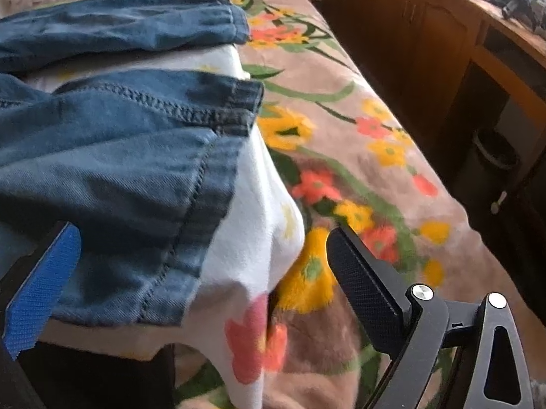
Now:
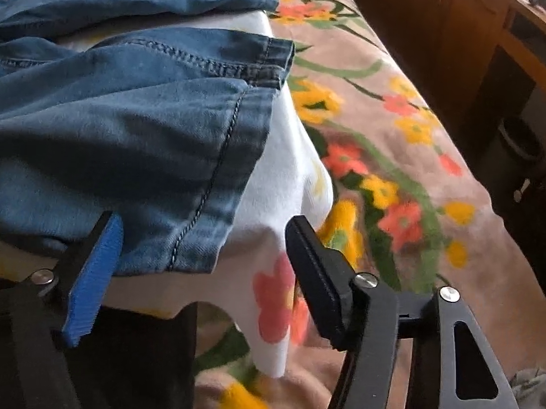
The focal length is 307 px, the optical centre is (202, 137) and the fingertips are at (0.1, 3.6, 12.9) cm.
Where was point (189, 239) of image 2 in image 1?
[159, 294]
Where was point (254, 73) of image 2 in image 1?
[222, 118]
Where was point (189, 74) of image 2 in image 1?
[157, 121]
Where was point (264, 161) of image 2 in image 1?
[232, 213]
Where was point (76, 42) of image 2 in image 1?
[46, 77]
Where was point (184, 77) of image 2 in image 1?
[152, 124]
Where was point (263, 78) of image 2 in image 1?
[231, 124]
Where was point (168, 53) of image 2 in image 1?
[135, 99]
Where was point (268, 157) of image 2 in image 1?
[236, 208]
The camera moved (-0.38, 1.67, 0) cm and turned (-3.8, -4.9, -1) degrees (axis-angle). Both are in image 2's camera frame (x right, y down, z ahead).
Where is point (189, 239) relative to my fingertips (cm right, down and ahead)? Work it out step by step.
In image 1: (159, 294)
Lens distortion: too large to triangulate
Depth by eye ~ 11.5 cm
Right of the camera ~ -0.5 cm
Down from the camera ~ 4.0 cm
Offset = (right, down, depth) - fingertips = (-0.5, 4.0, 11.5) - (0.1, 3.6, 12.9) = (-0.6, 0.4, -1.4) cm
Between the fingers? yes
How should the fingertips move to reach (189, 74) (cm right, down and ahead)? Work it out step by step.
In image 1: (157, 121)
Lens distortion: small
Without the rotation = (157, 121) rotated by (3.8, 4.9, 1) degrees = (184, 100)
Parallax in y = 100 - 74 = 26 px
Pixels from centre = 100 - 137 = -37 px
Depth = (focal length * move down - pixels from centre * move ahead) / parallax = (307 * 1.67 - (-37) * 0) / 26 = (512.69 - 0) / 26 = 512.69 / 26 = 19.7 cm
Right of the camera = (x - centre x) * depth / focal length = (189 - 202) * 19.7 / 307 = -0.8 cm
Down from the camera = (y - centre y) * depth / focal length = (74 - 137) * 19.7 / 307 = -4.0 cm
Offset = (right, down, depth) - fingertips = (-0.8, -4.0, 19.7) - (0.1, 3.6, 12.9) = (-0.9, -7.6, 6.8) cm
Between the fingers? no
